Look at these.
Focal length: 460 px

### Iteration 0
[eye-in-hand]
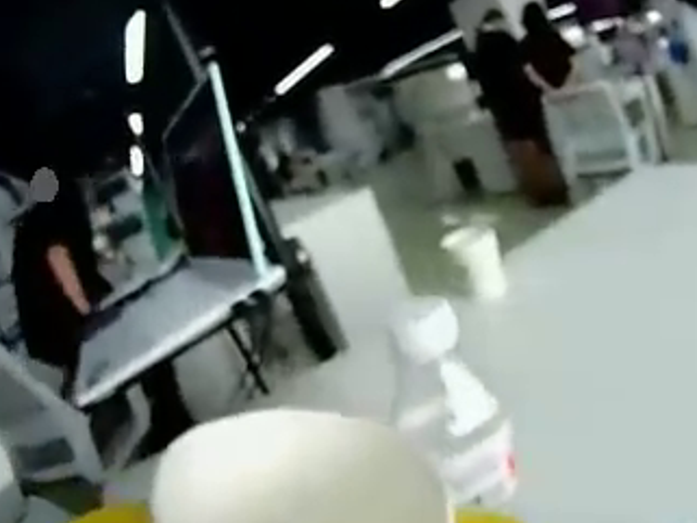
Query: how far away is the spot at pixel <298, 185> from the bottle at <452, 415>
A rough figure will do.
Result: ~16 ft.
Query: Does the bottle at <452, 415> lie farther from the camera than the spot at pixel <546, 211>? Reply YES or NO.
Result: NO.
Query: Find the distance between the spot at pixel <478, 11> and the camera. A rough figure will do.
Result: ~14 ft.
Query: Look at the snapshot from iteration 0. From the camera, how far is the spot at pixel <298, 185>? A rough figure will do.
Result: ~17 ft.

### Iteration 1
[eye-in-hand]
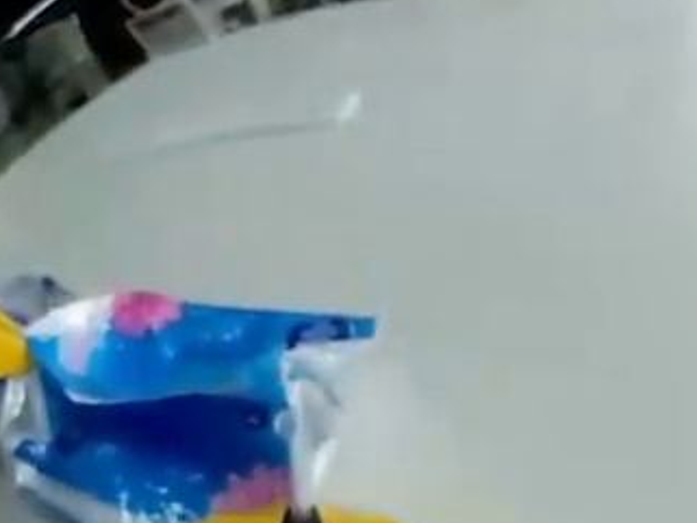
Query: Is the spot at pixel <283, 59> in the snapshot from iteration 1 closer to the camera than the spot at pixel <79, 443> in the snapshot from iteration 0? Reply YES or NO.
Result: YES.
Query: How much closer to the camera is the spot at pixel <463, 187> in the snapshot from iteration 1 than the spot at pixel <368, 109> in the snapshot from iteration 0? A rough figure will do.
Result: 15 ft.
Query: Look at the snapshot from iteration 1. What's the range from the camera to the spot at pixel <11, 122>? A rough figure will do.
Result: ~12 ft.
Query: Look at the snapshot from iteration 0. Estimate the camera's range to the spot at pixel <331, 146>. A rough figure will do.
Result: ~16 ft.
